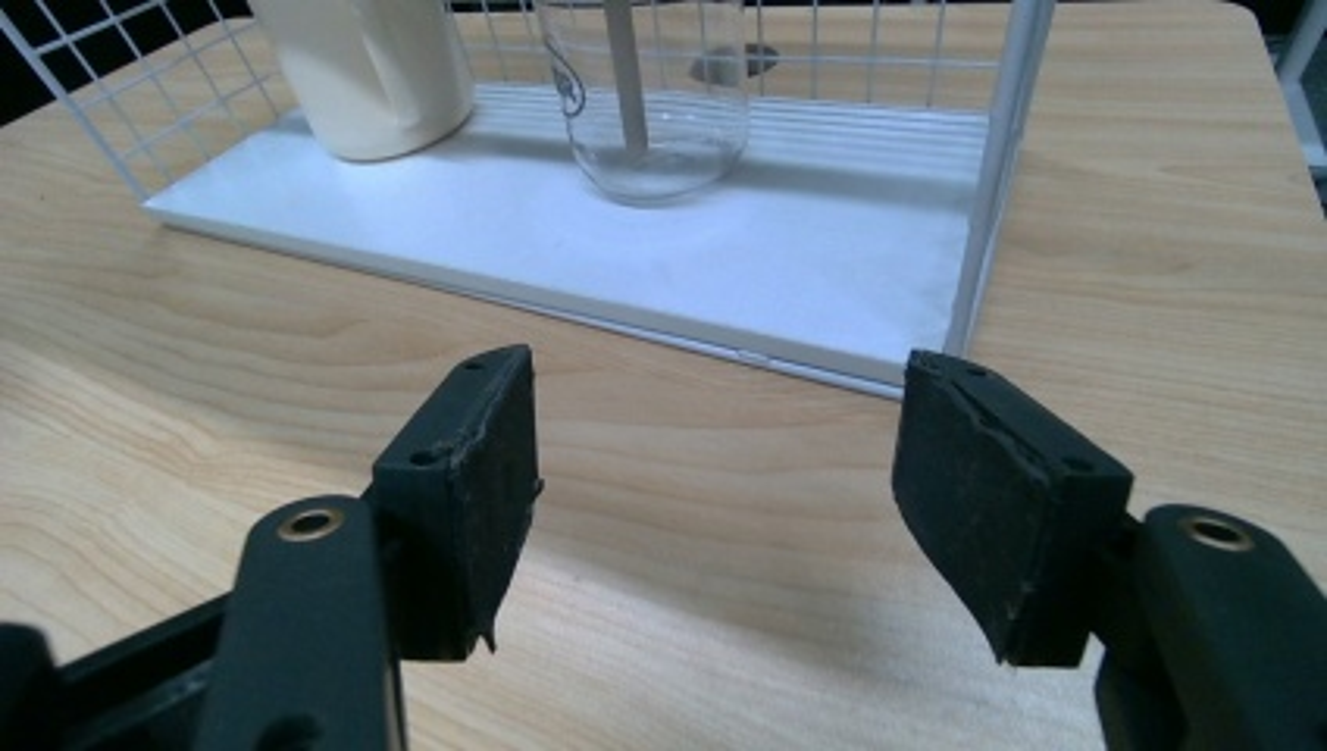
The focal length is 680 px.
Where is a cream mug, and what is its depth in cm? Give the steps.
Pixel: (370, 54)
Edge pixels: (289, 79), (471, 79)
Apparent size = 471 - 289 = 182 px
Real size ≈ 8.1 cm
Distance from the camera = focal length · real size / apparent size = 680 · 8.1 / 182 = 30.3 cm
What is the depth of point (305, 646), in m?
0.05
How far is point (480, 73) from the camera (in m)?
0.44
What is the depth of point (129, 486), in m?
0.23
